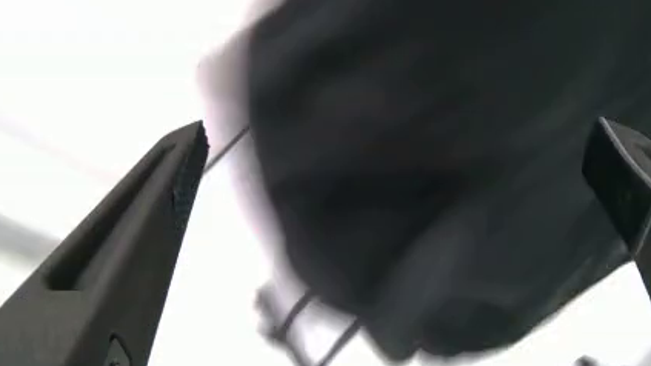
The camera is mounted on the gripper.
Q1. The spot at [213, 349]: how much farther than the spot at [183, 80]?
A1. 8.6 in

Q2. distance camera the spot at [0, 9]
A2. 41.7 in

Q3. I'd like the distance from the camera to the spot at [93, 166].
A3. 44.1 in

